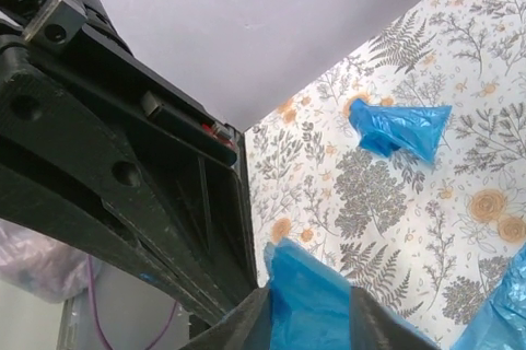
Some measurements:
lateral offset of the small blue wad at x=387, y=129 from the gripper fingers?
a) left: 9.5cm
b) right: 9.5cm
b) right: 9.5cm
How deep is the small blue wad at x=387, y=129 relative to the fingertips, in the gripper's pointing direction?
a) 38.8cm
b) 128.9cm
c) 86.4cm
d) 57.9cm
a) 38.8cm
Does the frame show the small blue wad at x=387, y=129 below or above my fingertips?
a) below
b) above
b) above
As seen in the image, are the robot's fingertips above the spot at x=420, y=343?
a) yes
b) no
a) yes
